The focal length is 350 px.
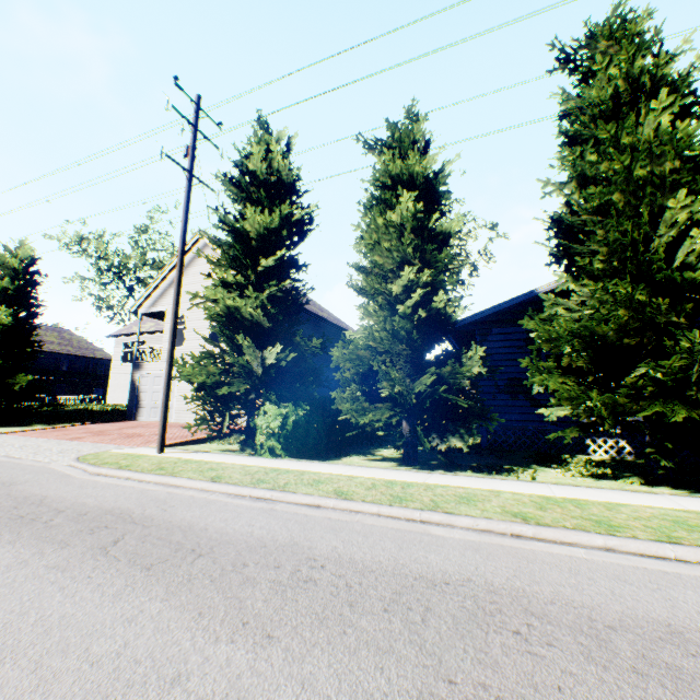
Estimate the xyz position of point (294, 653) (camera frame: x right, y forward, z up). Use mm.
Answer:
(-336, 2129, -1846)

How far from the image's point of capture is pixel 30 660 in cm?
203

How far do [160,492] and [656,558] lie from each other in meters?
6.93

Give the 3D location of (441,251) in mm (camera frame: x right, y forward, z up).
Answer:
(2705, 10367, 2932)

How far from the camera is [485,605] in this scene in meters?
2.72

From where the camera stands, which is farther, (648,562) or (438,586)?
(648,562)

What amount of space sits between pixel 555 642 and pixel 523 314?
11.6 metres

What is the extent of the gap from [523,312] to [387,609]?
11.9 m

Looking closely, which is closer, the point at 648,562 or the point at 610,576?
the point at 610,576

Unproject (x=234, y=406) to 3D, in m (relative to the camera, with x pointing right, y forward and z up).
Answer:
(-4.26, 12.92, -2.08)

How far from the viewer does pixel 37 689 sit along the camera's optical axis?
1.82 metres

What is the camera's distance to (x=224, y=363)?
1301 cm

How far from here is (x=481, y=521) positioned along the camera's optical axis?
4.46 m

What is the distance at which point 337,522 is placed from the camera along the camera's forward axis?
184 inches

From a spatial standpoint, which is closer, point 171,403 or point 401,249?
point 401,249

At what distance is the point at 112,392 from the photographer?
1180 inches

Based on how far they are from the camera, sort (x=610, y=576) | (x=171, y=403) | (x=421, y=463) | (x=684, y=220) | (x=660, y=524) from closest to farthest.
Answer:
(x=610, y=576), (x=660, y=524), (x=684, y=220), (x=421, y=463), (x=171, y=403)

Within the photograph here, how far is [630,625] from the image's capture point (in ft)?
8.21

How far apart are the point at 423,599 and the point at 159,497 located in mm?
4767

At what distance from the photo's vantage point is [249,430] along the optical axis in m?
11.1

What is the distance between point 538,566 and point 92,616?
3814mm

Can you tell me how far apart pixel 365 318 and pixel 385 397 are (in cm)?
237

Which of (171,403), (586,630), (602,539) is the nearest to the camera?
(586,630)
